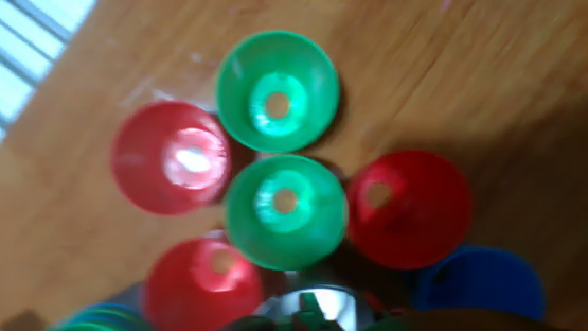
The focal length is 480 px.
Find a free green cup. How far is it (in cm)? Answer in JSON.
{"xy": [285, 228], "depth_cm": 40.0}
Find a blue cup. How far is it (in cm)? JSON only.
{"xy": [483, 279], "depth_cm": 35.1}
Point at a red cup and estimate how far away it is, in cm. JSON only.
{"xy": [170, 160], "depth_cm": 40.2}
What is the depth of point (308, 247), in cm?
34.3
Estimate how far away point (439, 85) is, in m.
0.38
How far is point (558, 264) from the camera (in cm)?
39.1
